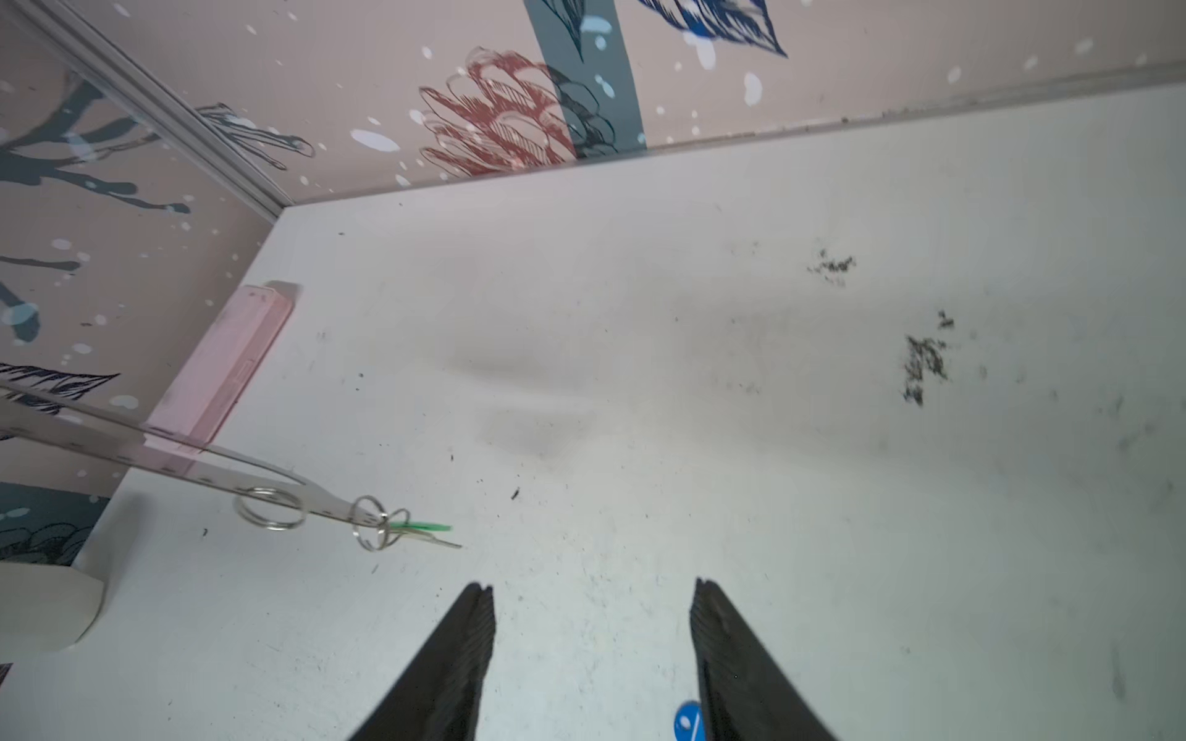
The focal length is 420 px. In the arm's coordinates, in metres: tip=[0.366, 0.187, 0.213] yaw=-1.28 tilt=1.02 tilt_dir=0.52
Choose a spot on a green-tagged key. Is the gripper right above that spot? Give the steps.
Green-tagged key: at (424, 527)
Spot straight below the gripper: (701, 614)
Gap right in the image ≈ -0.220 m
Gap up in the image ≈ 0.057 m
Image right, in the arm's axes = (cos(yaw), sin(yaw)) = (cos(-1.28), sin(-1.28)) = (0.287, -0.958)
Image up, in the arm's axes = (-sin(yaw), cos(yaw)) = (0.958, 0.287)
Move = gap right × image right + gap up × image up = -0.220 × (0.287, -0.958) + 0.057 × (0.958, 0.287) = (-0.009, 0.227) m
Target = tip + move = (0.366, 0.187) + (-0.009, 0.227) = (0.357, 0.414) m
Length of the move = √((-0.009)² + 0.227²) = 0.227 m
Lined up (within 0.02 m)? 0.227 ≥ 0.02, so no
